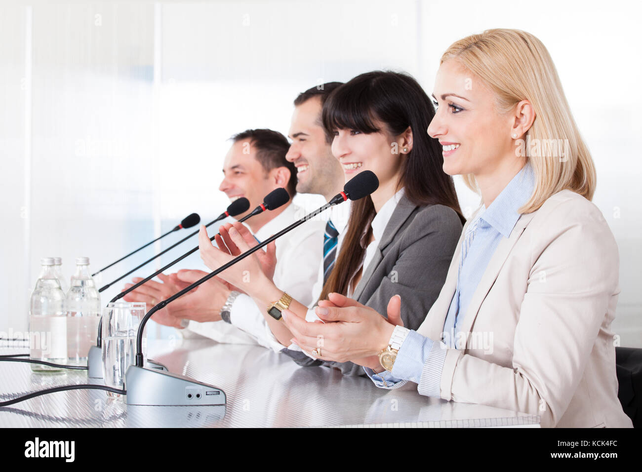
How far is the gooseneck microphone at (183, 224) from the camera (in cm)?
180.7
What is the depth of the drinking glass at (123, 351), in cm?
112.4
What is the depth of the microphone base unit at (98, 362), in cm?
129.8
